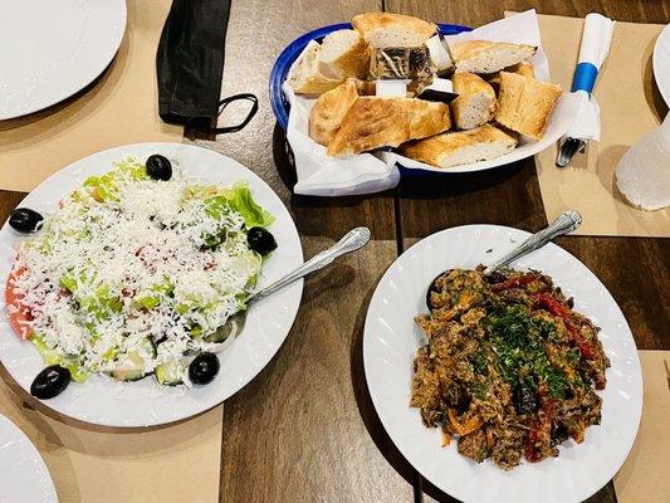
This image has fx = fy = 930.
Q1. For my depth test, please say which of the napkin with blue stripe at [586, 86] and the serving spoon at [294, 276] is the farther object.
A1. The napkin with blue stripe.

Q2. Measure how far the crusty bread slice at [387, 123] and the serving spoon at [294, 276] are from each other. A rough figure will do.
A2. Roughly 17 cm.

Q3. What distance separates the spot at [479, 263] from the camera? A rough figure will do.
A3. Roughly 86 cm.

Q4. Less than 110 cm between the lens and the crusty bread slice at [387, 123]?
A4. Yes.

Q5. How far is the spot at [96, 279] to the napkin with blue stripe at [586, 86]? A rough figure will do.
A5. Roughly 53 cm.

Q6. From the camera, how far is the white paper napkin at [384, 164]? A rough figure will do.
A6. Roughly 86 cm.

